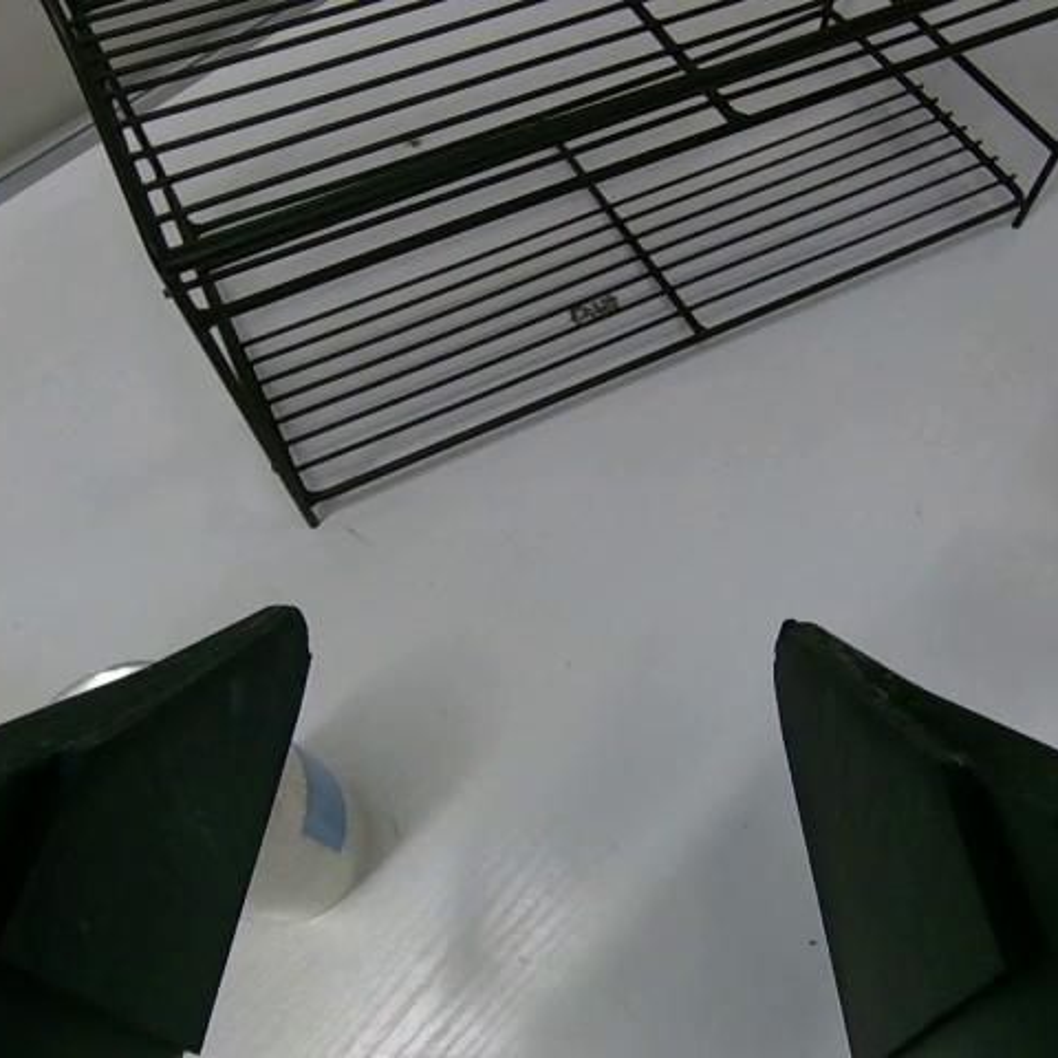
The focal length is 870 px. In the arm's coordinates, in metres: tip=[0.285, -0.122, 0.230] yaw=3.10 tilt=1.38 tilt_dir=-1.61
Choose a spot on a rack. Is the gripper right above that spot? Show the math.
Rack: at (583, 230)
Going straight down, the gripper lands at: (563, 843)
Gap right in the image ≈ 0.007 m
Gap up in the image ≈ 0.326 m
Image right, in the arm's axes = (cos(yaw), sin(yaw)) = (cos(3.10), sin(3.10)) = (-0.999, 0.042)
Image up, in the arm's axes = (-sin(yaw), cos(yaw)) = (-0.042, -0.999)
Move = gap right × image right + gap up × image up = 0.007 × (-0.999, 0.042) + 0.326 × (-0.042, -0.999) = (-0.021, -0.325) m
New position = tip + move = (0.285, -0.122) + (-0.021, -0.325) = (0.264, -0.447) m
Distance to move = √((-0.021)² + (-0.325)²) = 0.326 m
Lined up (within 0.02 m)? 0.326 ≥ 0.02, so no
